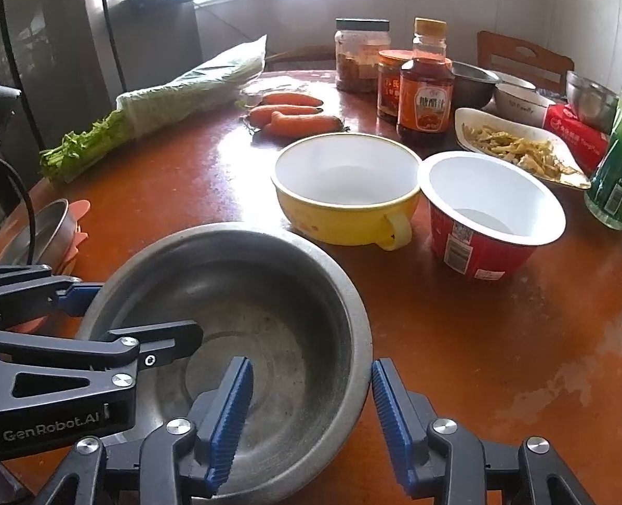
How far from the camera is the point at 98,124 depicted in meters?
0.37

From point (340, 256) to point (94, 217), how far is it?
10.71 inches

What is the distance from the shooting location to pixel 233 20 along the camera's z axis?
111.3cm

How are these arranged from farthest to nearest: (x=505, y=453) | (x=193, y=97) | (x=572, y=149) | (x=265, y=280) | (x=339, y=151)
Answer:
(x=193, y=97) → (x=572, y=149) → (x=339, y=151) → (x=265, y=280) → (x=505, y=453)

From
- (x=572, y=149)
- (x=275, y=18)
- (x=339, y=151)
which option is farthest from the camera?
(x=275, y=18)

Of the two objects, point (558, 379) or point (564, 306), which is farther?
point (564, 306)

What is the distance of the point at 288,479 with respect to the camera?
92 mm

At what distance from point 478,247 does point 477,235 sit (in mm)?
10

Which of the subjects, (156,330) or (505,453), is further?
(156,330)

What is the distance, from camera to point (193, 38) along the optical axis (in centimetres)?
111.0

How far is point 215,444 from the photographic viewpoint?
0.07m

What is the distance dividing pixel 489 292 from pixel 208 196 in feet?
0.84

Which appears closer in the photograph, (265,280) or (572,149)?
(265,280)

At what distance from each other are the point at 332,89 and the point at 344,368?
542 mm

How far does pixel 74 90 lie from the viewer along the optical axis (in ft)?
2.41

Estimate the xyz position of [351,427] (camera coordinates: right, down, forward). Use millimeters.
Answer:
(15, 65, 107)

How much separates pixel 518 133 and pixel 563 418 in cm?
36.5

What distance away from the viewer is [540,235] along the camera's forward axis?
0.18 meters

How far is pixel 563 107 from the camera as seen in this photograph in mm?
315

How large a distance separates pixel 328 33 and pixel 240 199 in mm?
1233

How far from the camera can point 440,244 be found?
0.21 meters

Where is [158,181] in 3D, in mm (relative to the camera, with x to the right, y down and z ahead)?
(-174, -85, 333)

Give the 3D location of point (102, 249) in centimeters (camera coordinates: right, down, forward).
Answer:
(-19.6, -0.7, 25.5)
